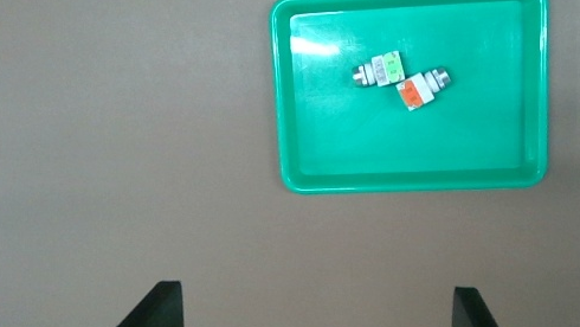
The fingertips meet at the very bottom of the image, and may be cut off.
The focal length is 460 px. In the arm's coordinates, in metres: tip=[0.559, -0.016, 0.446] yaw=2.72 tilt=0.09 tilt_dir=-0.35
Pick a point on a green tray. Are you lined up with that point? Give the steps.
Green tray: at (349, 138)
Spot straight below the gripper: (368, 155)
Error right in the image ≈ -0.025 m
Error up in the image ≈ 0.024 m
Image right, in the arm's axes = (cos(yaw), sin(yaw)) = (cos(2.72), sin(2.72)) = (-0.912, 0.409)
Image up, in the arm's axes = (-sin(yaw), cos(yaw)) = (-0.409, -0.912)
Move = error right * image right + error up * image up = -0.025 * (-0.912, 0.409) + 0.024 * (-0.409, -0.912) = (0.013, -0.032) m
New position = tip + move = (0.559, -0.016) + (0.013, -0.032) = (0.572, -0.048) m
Distance to move = sqrt(0.013^2 + (-0.032)^2) = 0.035 m
Lined up (within 0.02 m)? 0.035 >= 0.02, so no
